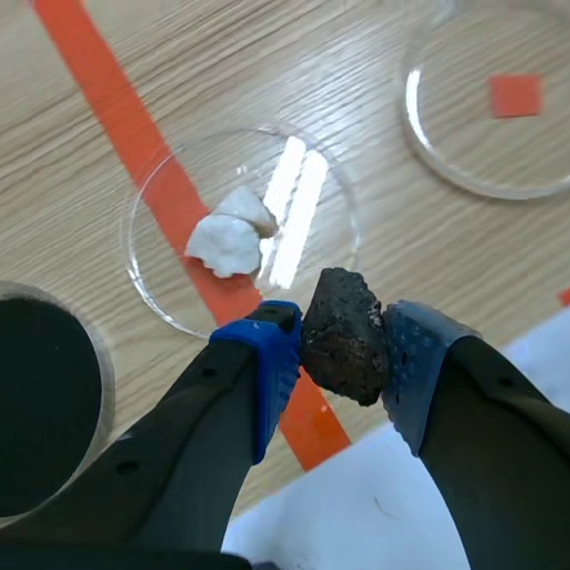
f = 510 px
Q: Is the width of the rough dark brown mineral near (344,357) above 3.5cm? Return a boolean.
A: False
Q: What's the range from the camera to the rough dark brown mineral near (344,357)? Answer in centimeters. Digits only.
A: 13.6
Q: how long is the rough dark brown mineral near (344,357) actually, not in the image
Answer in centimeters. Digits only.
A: 3.8
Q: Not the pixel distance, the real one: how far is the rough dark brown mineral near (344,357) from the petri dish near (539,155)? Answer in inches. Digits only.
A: 5.6
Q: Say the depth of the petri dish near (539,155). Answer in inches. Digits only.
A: 8.3
